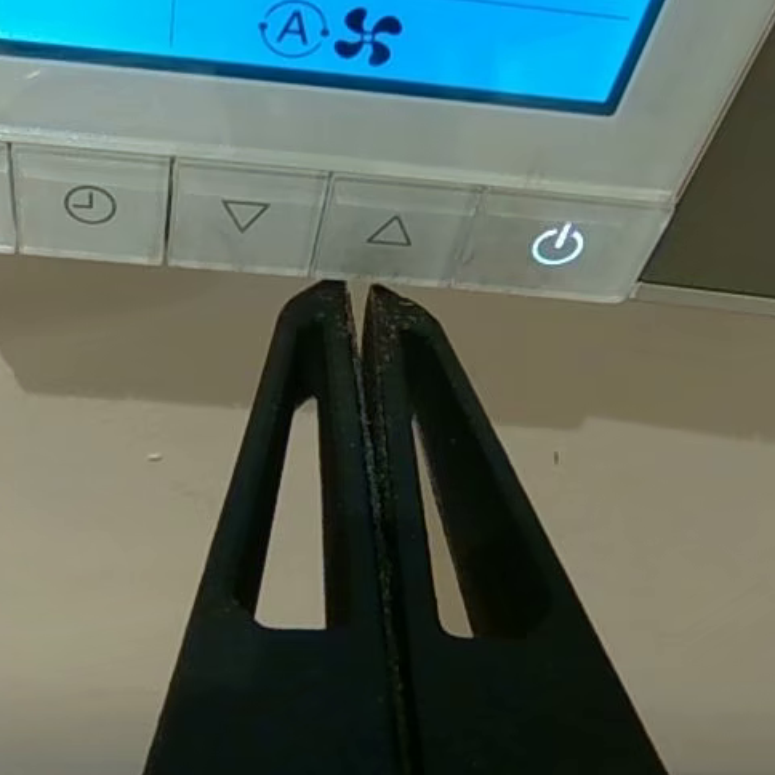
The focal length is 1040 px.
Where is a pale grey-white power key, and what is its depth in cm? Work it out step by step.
Location: (245, 210)
Edge pixels: (172, 213), (317, 225)
Span in pixels = √((317 - 172)² + (225 - 213)²) = 145 px
Physical span ≈ 1.6 cm
Depth = focal length · physical span / span in pixels = 1040 · 1.6 / 145 = 11.5 cm
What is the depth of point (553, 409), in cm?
16.3
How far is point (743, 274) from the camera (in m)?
0.120
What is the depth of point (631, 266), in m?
0.116
